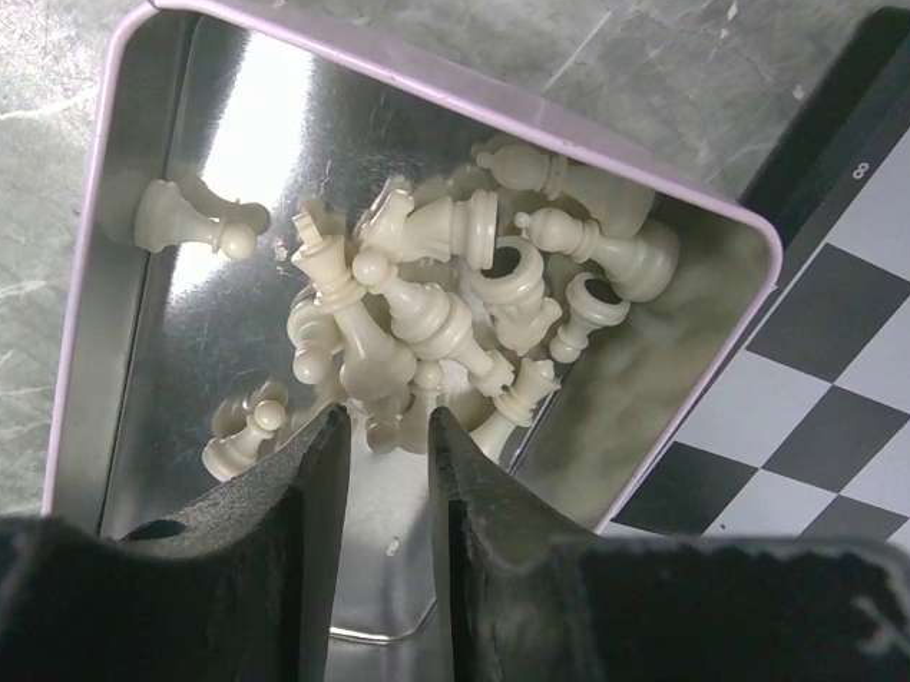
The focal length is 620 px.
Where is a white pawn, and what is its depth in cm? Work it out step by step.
Pixel: (639, 258)
Opposite edges: (552, 208), (671, 277)
Apparent size = sqrt((671 - 552)**2 + (277 - 208)**2) = 138 px
Actual size ~ 3.2 cm
Depth = focal length * actual size / apparent size = 620 * 3.2 / 138 = 14.4 cm
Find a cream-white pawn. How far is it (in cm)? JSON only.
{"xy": [230, 453], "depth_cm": 16.9}
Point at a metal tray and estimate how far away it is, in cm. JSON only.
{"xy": [273, 108], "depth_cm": 13.4}
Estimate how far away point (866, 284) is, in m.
0.152
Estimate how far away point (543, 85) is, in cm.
13.8
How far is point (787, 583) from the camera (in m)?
0.033
